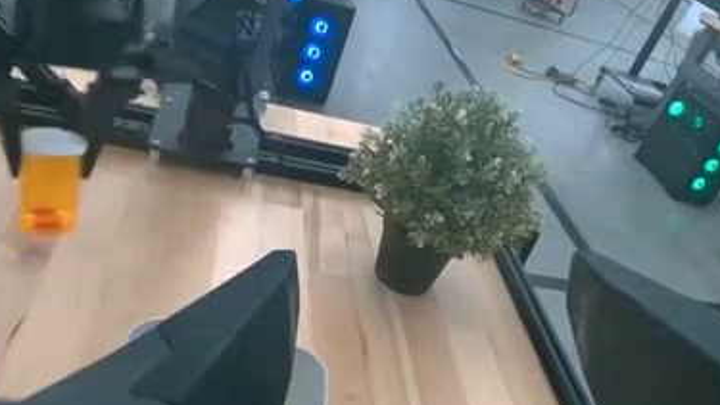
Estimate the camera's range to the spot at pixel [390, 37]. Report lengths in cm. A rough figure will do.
381 centimetres.
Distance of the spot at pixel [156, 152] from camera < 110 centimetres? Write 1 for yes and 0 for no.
1
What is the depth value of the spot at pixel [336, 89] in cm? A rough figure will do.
293 centimetres.
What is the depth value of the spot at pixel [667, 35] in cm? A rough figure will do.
416 centimetres.
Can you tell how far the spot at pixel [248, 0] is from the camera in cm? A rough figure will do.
65 centimetres.
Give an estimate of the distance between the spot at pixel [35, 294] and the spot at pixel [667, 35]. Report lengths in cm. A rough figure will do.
451 centimetres.
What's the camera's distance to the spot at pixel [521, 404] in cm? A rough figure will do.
57 centimetres.
